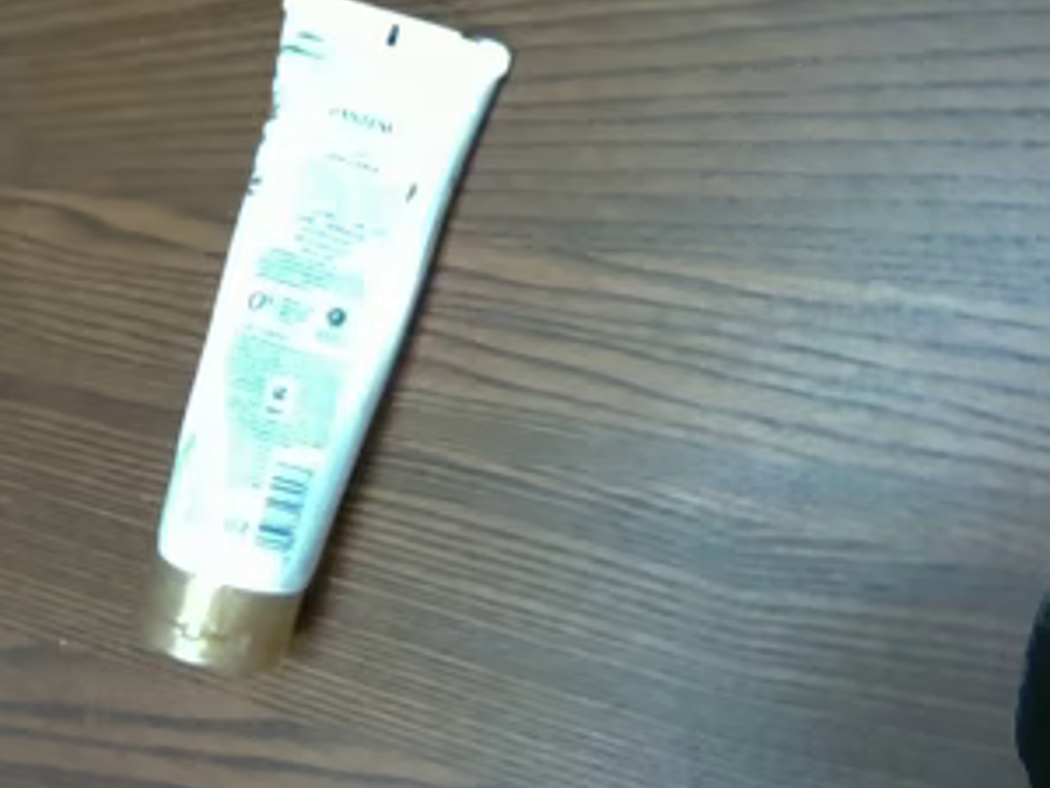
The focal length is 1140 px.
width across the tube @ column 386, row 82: 0.06 m
